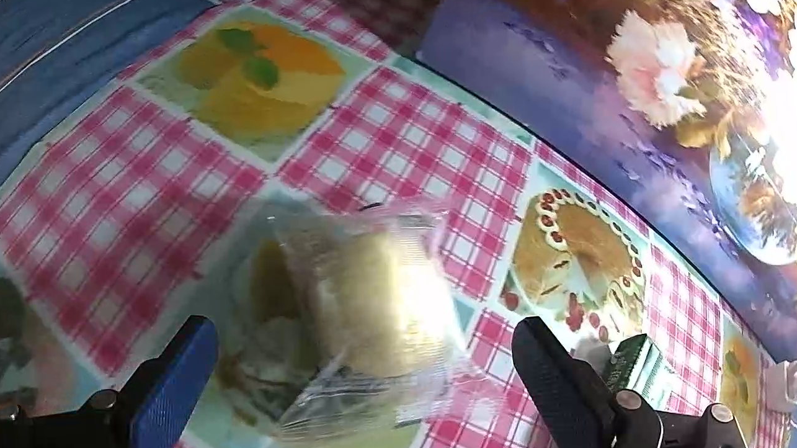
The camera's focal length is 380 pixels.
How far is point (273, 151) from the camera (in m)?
0.20
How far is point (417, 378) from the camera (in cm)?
11.5
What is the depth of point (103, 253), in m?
0.15
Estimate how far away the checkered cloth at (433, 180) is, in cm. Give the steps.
Real span ≈ 12.3 cm
Edges: (329, 116), (510, 227)
Span in the image = sqrt((510 - 329)^2 + (227 - 116)^2) = 212 px
Distance from the camera = focal length * real span / span in the image = 380 * 12.3 / 212 = 22.0 cm
